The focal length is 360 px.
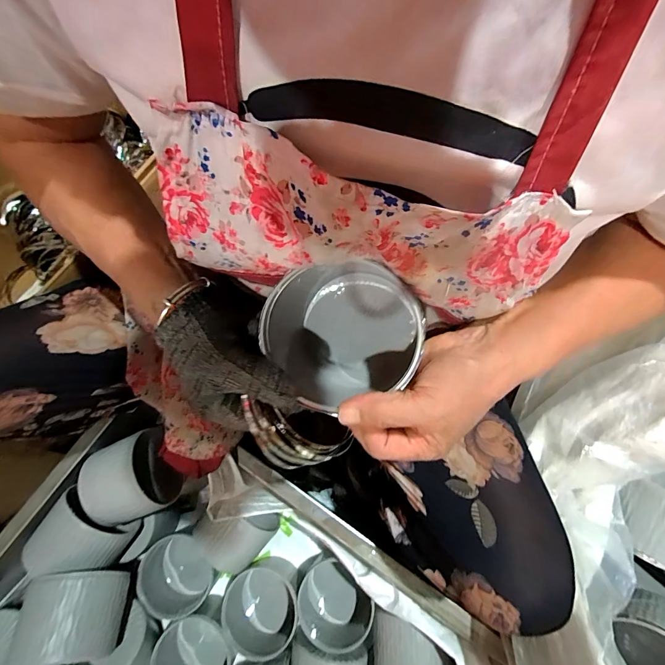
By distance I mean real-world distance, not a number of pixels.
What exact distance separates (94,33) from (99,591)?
54.7cm

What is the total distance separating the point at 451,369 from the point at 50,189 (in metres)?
0.315

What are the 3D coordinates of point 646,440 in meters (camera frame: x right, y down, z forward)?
(0.276, 0.095, 0.318)

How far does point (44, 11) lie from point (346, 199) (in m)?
0.164

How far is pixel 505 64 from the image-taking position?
12.7 centimetres

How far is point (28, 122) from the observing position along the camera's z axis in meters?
0.240

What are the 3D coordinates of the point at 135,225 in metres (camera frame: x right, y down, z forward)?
(-0.152, -0.082, 0.277)

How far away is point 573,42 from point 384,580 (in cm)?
55.9

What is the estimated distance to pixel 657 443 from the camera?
312mm

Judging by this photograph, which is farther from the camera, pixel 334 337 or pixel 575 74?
pixel 334 337

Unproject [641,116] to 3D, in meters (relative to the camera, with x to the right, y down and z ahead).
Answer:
(0.115, -0.080, 0.134)

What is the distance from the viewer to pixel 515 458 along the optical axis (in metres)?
0.318

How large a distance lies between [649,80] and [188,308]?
25.4 centimetres

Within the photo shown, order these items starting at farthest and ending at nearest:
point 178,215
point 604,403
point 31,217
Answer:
point 31,217 → point 604,403 → point 178,215

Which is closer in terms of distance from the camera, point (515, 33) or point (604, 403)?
point (515, 33)

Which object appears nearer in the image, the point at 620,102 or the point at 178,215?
the point at 620,102

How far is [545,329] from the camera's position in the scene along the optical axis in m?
0.243

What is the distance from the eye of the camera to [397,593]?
467 millimetres

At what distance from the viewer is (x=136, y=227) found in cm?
27.8

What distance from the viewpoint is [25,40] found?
18.9 cm

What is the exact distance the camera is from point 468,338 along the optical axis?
0.249 metres

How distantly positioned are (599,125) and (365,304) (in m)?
0.201

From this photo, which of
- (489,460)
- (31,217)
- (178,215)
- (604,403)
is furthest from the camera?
(31,217)
